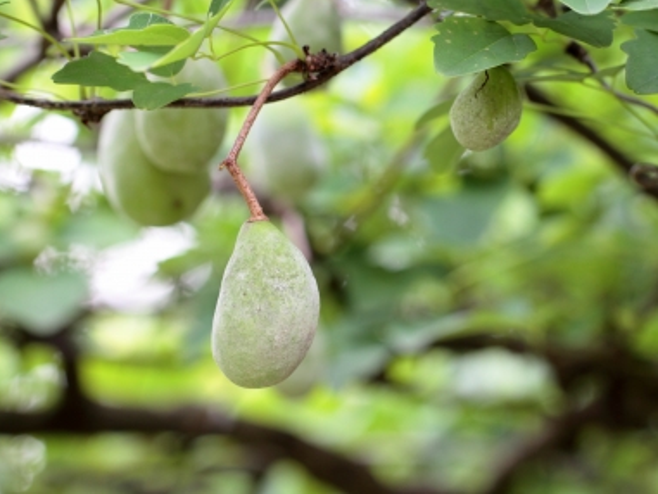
When the green leaf at (139, 37) and the blurred fruit at (144, 177) are compared by distance to the camera, the closer is the green leaf.
The actual length of the green leaf at (139, 37) is close to 4.5 cm.
The real-world distance between the green leaf at (139, 37) and the blurred fruit at (144, 177) is approximately 29.7 cm.
